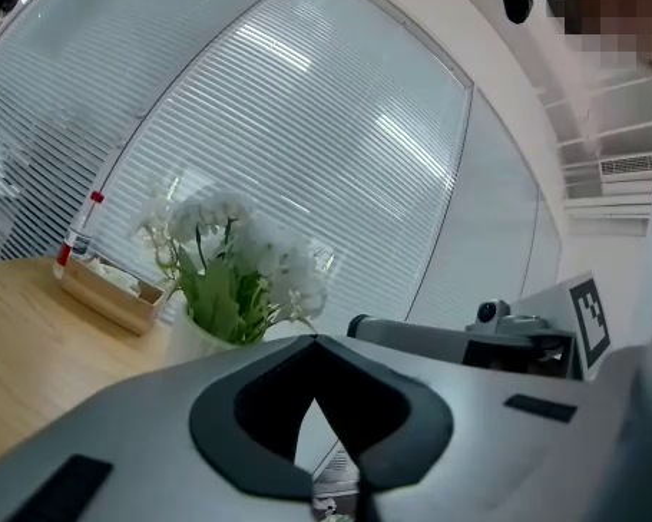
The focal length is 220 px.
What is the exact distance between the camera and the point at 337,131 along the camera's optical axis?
2.021ft

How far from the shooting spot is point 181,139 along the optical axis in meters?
0.453

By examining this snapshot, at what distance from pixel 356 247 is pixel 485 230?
760mm

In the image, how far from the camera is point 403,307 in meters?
0.792

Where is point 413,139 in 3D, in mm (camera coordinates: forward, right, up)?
(736, 350, 466)

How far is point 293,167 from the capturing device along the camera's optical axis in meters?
0.582

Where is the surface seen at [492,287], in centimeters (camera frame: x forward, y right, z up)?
(103.8, 90.8, -16.6)

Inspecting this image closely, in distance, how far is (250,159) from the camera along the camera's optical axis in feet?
1.752

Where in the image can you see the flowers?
[235,258]

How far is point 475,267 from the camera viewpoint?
94.5cm

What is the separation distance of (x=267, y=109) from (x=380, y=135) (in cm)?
40.0

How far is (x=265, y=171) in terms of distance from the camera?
555 millimetres

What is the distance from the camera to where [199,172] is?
19.29 inches

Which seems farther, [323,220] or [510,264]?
[510,264]

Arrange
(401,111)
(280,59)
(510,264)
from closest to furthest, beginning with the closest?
(280,59)
(401,111)
(510,264)

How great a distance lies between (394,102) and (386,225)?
494 mm

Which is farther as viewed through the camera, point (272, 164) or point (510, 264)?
point (510, 264)

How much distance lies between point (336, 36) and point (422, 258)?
3.038 feet
